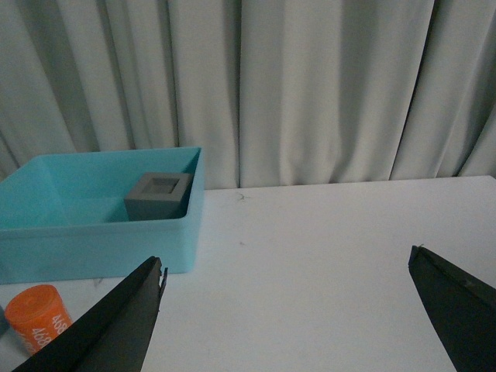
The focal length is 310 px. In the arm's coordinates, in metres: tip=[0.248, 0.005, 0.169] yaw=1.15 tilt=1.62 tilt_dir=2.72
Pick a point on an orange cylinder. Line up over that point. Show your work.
Orange cylinder: pixel (36, 314)
Spot straight below the gripper: below the image
Gap right in the image ≈ -0.223 m
Gap up in the image ≈ 0.131 m
Image right, in the arm's axes = (cos(yaw), sin(yaw)) = (cos(1.15), sin(1.15)) = (0.408, 0.913)
Image up, in the arm's axes = (-sin(yaw), cos(yaw)) = (-0.913, 0.408)
Move = gap right * image right + gap up * image up = -0.223 * (0.408, 0.913) + 0.131 * (-0.913, 0.408) = (-0.211, -0.150) m
Target = tip + move = (0.248, 0.005) + (-0.211, -0.150) = (0.037, -0.145) m
Distance to move = sqrt((-0.211)^2 + (-0.150)^2) = 0.259 m
Already lined up (within 0.02 m)? 0.259 >= 0.02, so no
